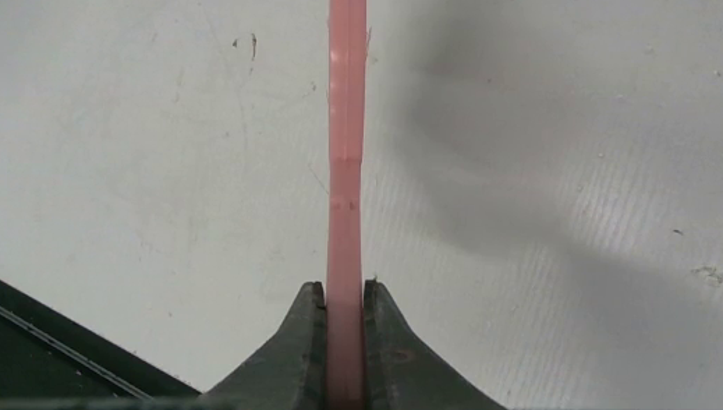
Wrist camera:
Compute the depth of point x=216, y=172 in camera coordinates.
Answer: About 402 mm from the camera.
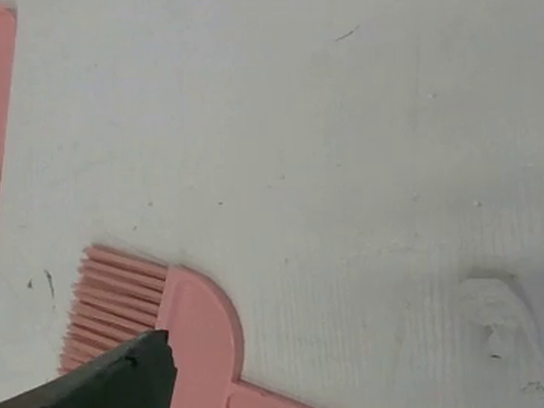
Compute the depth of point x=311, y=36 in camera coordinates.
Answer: About 345 mm from the camera.
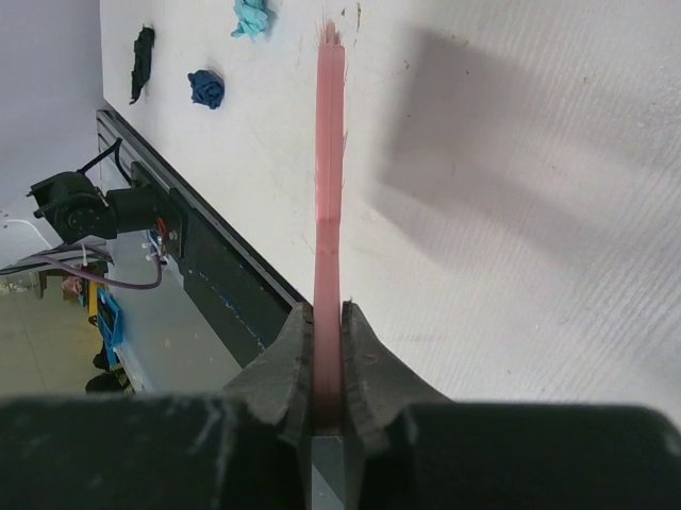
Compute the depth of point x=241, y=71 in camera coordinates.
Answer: About 432 mm from the camera.
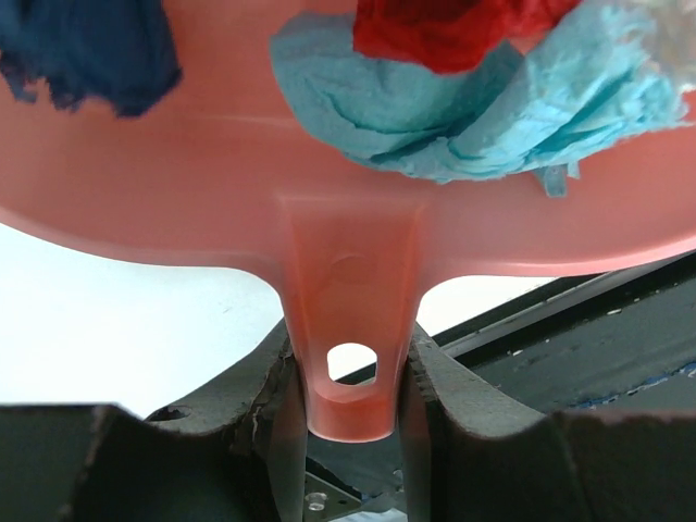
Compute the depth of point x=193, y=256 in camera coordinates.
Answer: About 90 mm from the camera.
